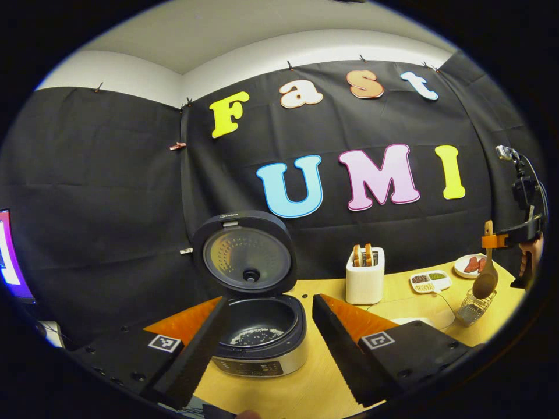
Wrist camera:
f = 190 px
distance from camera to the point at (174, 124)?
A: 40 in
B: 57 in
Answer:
A
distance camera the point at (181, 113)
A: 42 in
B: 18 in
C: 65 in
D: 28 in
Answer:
A
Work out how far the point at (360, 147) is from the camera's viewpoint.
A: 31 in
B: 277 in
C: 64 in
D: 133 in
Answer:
A
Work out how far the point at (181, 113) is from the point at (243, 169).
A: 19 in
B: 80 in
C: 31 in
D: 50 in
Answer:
C
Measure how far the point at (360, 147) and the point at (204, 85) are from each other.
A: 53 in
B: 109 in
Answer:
A
